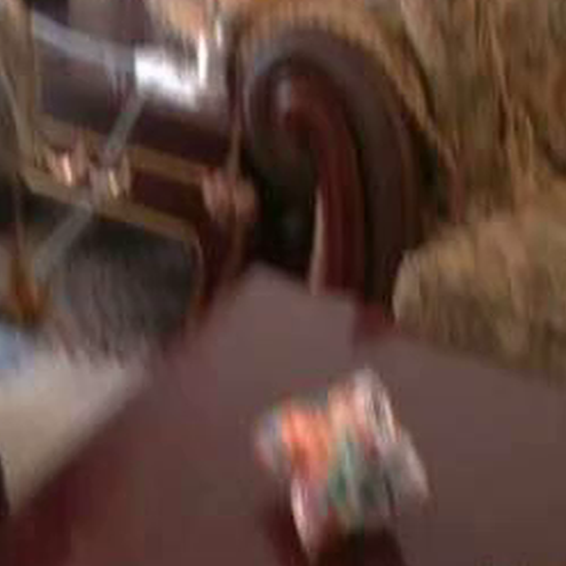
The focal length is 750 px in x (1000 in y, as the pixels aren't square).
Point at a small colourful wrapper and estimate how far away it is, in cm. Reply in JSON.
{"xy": [340, 454], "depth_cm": 48.5}
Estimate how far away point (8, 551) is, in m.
0.449
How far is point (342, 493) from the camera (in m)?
0.478
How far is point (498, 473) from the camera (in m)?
0.572
